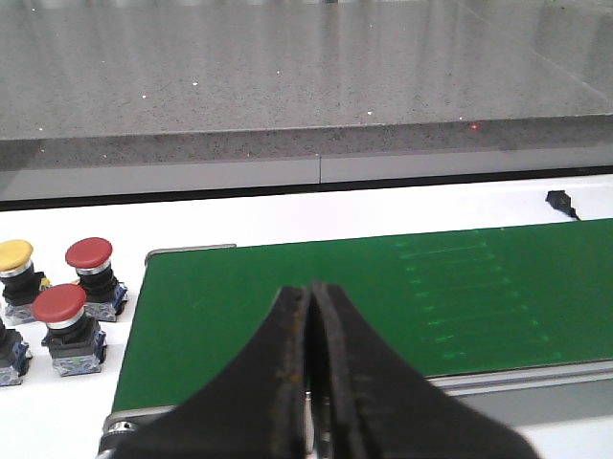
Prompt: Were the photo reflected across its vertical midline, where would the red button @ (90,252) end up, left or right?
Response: right

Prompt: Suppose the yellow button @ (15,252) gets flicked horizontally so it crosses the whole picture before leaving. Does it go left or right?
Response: right

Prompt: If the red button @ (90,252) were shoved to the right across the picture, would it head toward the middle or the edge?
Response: the middle

